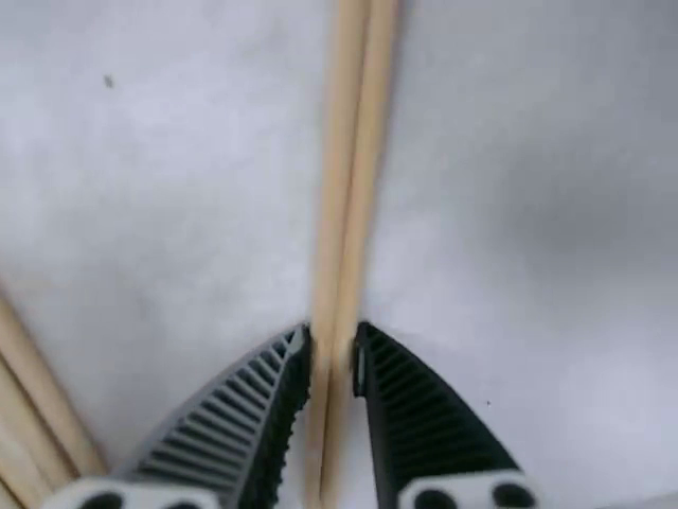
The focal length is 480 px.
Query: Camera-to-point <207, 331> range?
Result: 13.2 centimetres
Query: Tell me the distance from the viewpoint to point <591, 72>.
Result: 10.1 centimetres
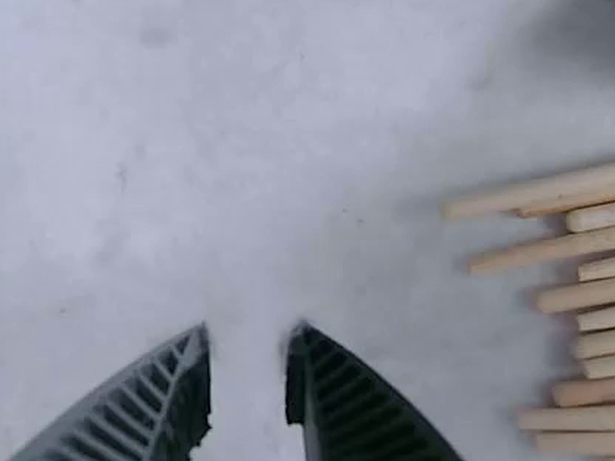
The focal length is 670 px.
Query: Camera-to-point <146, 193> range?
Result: 16.1 centimetres
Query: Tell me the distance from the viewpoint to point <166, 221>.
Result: 16.0 centimetres
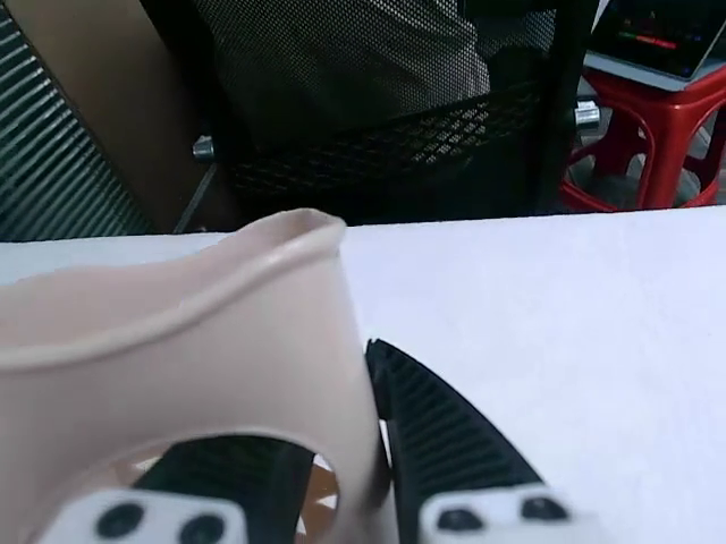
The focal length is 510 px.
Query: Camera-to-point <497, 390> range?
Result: 24.9 centimetres
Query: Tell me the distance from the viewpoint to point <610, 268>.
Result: 28.9 centimetres
